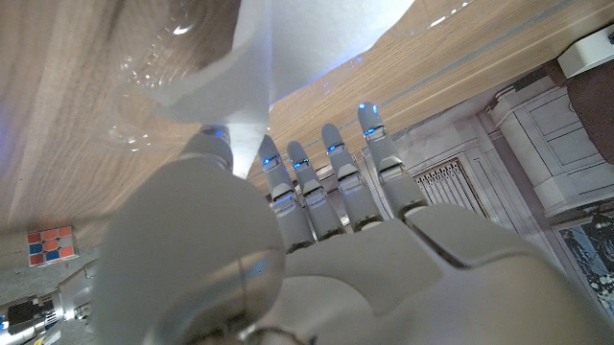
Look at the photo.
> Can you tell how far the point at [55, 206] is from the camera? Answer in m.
0.300
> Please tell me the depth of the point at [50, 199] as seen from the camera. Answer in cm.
27.5
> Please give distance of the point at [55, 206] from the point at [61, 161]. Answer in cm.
15.6
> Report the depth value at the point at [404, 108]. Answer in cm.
41.8
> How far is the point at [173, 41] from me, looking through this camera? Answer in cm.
13.2
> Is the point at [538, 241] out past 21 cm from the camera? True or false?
true
